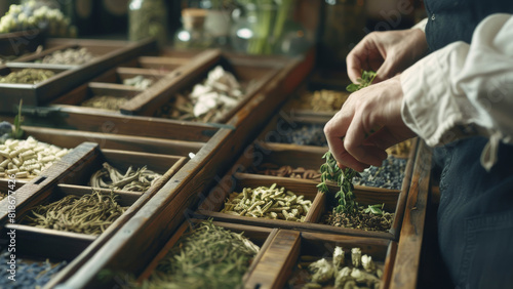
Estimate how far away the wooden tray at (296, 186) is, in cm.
102.8
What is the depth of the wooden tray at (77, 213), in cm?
94.9
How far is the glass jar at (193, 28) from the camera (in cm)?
164.5
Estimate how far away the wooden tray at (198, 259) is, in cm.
92.7
